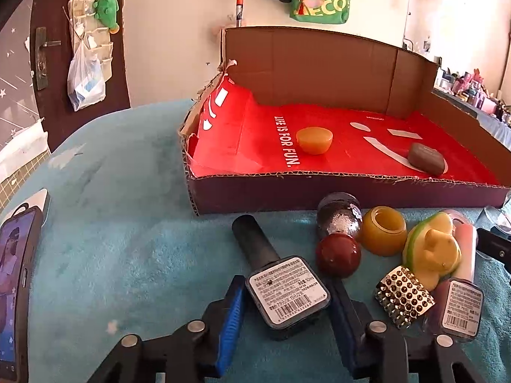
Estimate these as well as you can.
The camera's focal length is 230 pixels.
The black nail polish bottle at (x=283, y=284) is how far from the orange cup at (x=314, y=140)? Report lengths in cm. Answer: It's about 15.7 cm.
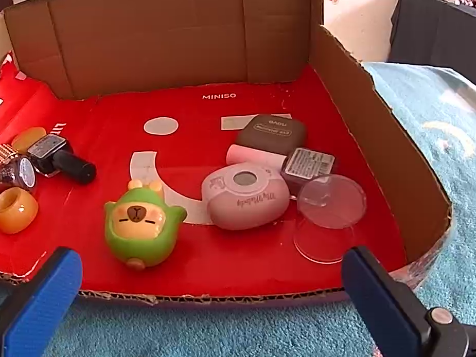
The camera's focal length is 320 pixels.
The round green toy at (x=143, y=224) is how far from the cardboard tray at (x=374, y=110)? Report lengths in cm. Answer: It's about 14.4 cm.
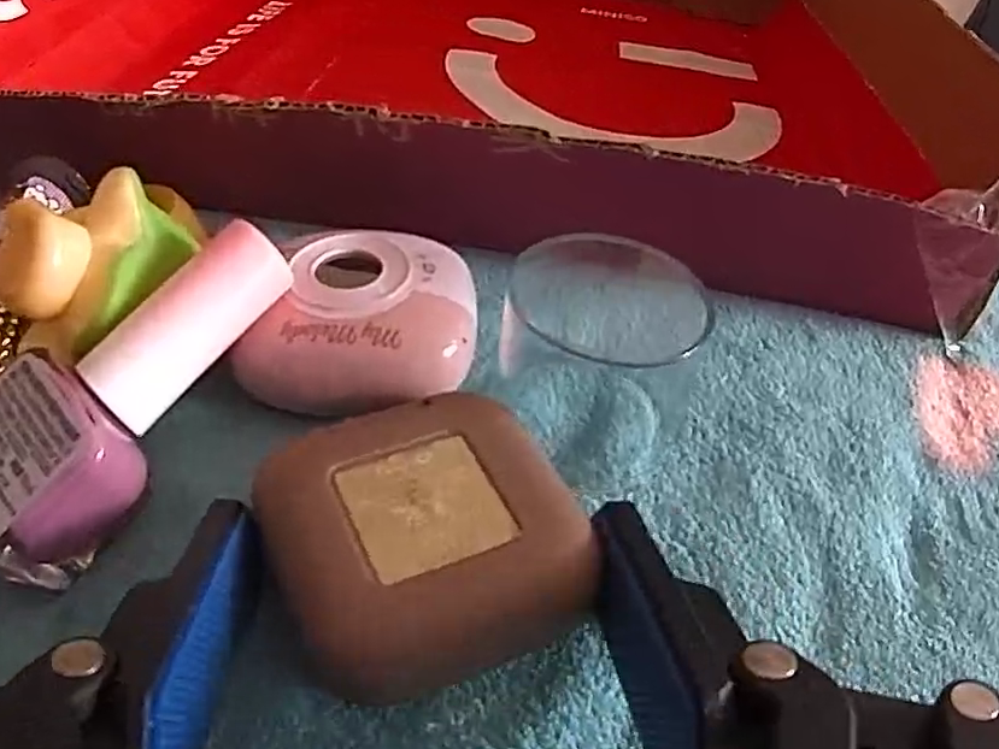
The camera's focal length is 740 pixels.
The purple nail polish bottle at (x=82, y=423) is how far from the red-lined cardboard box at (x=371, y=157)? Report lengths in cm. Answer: It's about 9.1 cm.
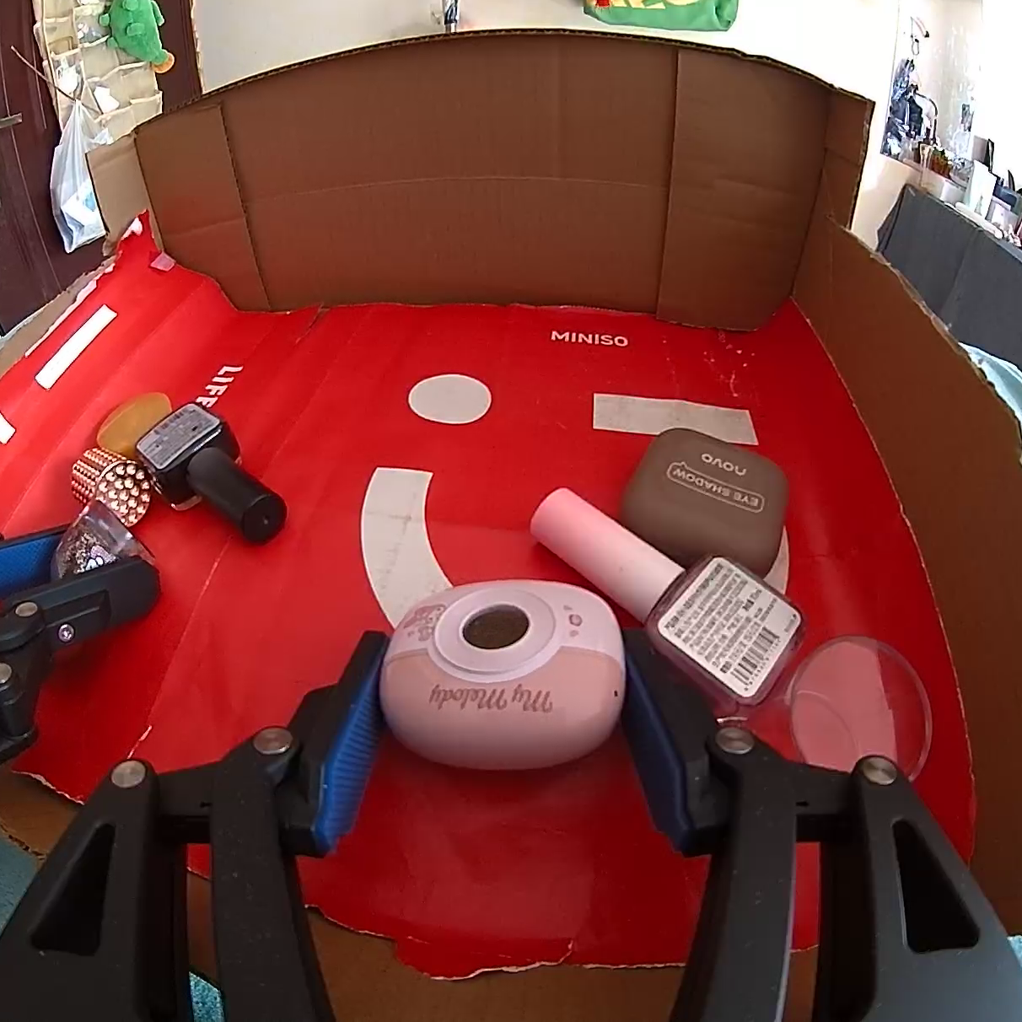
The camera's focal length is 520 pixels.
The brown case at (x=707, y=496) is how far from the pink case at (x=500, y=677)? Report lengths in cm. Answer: It's about 8.2 cm.
